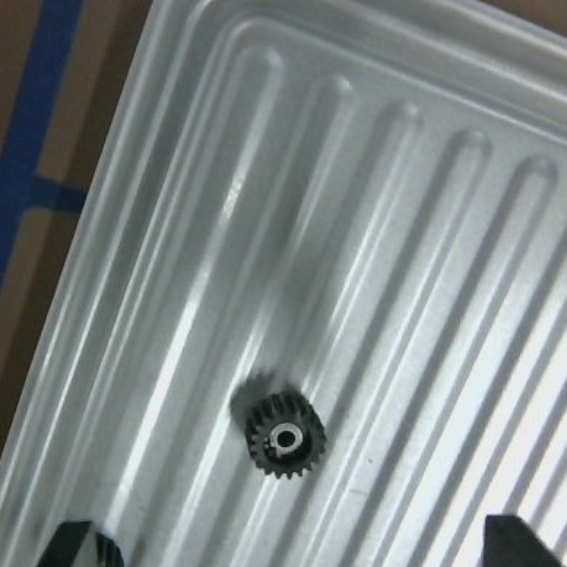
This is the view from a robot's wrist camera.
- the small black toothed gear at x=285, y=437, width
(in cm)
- About 2.0 cm.
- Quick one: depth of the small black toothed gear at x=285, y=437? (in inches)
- About 7.4 in.
